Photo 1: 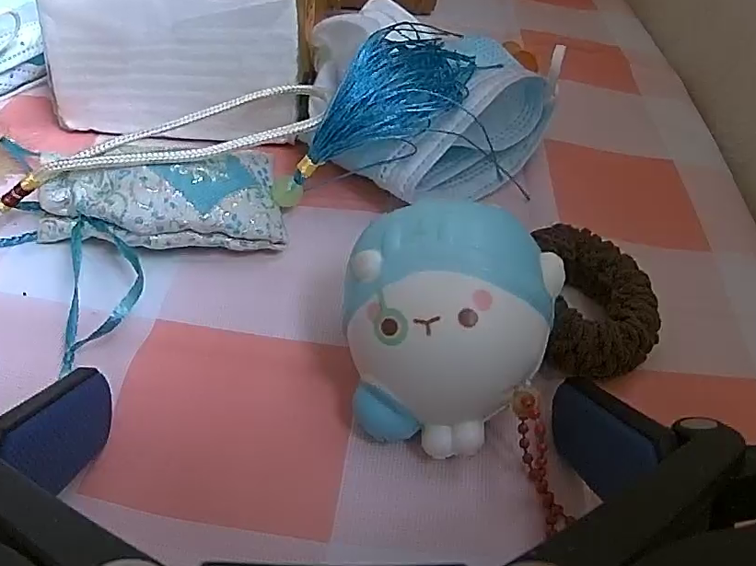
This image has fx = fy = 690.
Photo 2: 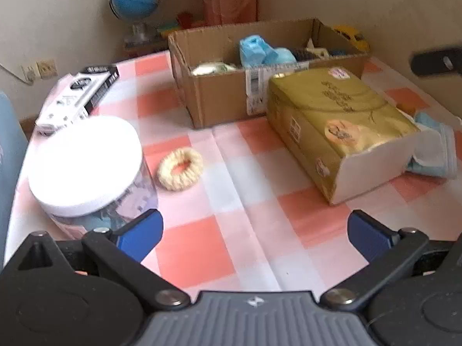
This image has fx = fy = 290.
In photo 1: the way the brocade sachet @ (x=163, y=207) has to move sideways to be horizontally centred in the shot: right.
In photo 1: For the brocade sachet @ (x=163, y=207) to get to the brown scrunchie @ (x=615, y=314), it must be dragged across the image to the right.
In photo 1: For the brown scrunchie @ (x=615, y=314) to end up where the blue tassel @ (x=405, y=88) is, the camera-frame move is 5 centimetres left, 6 centimetres up and 4 centimetres forward.
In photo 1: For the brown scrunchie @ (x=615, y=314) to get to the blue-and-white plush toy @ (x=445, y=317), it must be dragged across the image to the left.
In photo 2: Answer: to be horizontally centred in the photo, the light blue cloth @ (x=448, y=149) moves left.
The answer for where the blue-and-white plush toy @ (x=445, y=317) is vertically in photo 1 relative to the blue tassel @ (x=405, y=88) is down.
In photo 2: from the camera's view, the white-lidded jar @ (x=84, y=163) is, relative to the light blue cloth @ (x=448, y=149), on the left.
